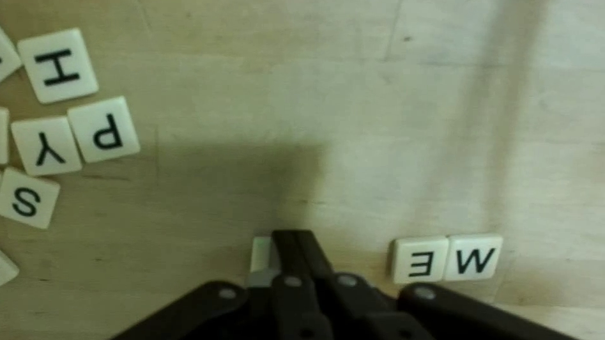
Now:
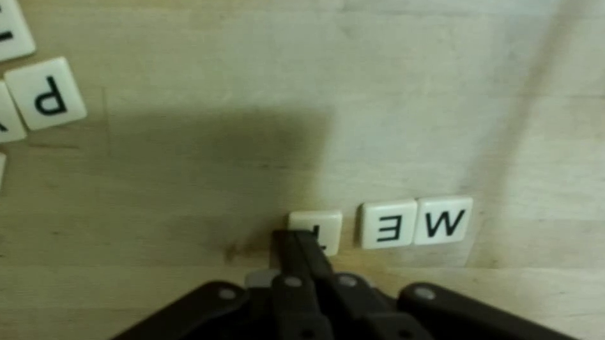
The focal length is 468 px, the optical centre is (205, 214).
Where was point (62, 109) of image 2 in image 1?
[118, 144]
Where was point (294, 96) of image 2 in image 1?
[335, 137]
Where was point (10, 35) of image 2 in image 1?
[77, 76]
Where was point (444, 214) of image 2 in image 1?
[475, 252]
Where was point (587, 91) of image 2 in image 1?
out of view
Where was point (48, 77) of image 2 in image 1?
[108, 115]
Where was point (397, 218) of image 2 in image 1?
[429, 254]
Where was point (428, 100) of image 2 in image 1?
[462, 144]
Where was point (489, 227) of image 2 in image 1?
[518, 266]
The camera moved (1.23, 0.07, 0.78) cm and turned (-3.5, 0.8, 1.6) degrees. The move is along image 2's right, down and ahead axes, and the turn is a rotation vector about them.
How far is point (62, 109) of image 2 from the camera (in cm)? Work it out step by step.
Match in image 1: (118, 144)
Lens distortion: small
With the camera's turn undone = (118, 144) rotated by (3.5, -0.8, -1.6) degrees = (108, 117)
Disparity in x = 108 - 62 = 46 px
Pixels from centre = 108 - 205 = -97 px
Depth = (focal length × move right - pixels from centre × move ahead) / disparity = (468 × 1.23 - (-97) × 0.78) / 46 = (575.64 - (-75.66)) / 46 = 651.3 / 46 = 14.2 cm
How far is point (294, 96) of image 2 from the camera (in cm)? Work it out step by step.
Match in image 1: (335, 137)
Lens distortion: small
With the camera's turn undone = (335, 137) rotated by (3.5, -0.8, -1.6) degrees = (327, 104)
Disparity in x = 327 - 294 = 33 px
Pixels from centre = 327 - 205 = 122 px
Depth = (focal length × move right - pixels from centre × move ahead) / disparity = (468 × 1.23 - 122 × 0.78) / 33 = (575.64 - 95.16) / 33 = 480.48 / 33 = 14.6 cm
